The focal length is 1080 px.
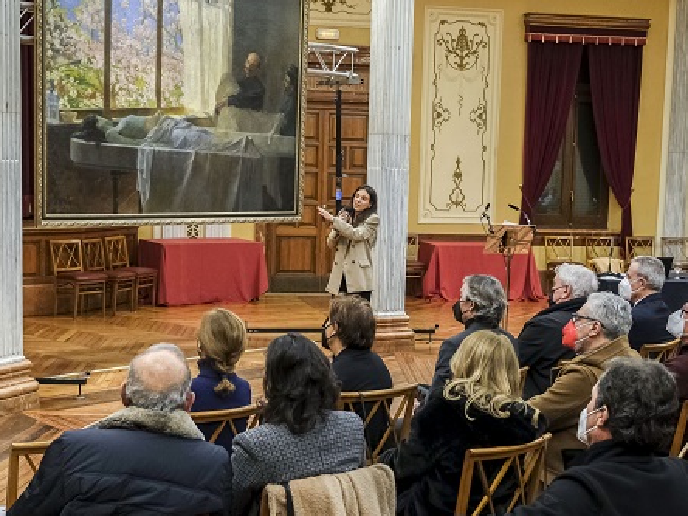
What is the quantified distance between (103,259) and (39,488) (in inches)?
346

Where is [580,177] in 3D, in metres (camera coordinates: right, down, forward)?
(3.00, -1.02, 13.78)

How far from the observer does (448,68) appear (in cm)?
1331

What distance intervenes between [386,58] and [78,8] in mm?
2711

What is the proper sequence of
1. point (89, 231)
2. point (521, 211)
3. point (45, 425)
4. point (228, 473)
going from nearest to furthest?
point (228, 473), point (45, 425), point (89, 231), point (521, 211)

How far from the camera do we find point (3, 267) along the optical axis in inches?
262

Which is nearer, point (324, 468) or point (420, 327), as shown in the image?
point (324, 468)

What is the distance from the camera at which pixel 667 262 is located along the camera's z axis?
1069 centimetres

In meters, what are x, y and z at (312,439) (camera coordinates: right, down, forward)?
(-0.09, 0.50, 3.00)

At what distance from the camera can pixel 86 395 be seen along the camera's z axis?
711 centimetres

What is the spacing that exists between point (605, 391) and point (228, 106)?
6.56 m

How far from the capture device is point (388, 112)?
901 centimetres

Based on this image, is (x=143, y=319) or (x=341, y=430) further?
(x=143, y=319)

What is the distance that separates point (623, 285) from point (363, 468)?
4339 millimetres

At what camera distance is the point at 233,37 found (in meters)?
8.74

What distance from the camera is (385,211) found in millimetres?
9000

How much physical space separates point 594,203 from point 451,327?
4.14 meters

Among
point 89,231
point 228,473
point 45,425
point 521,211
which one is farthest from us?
point 521,211

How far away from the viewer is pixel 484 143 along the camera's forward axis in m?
13.4

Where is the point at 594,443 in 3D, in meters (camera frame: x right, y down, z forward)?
(0.63, 0.47, 2.72)

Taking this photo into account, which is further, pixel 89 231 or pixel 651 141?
pixel 651 141

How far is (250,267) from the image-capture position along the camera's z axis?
39.0ft

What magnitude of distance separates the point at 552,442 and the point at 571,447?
7 cm
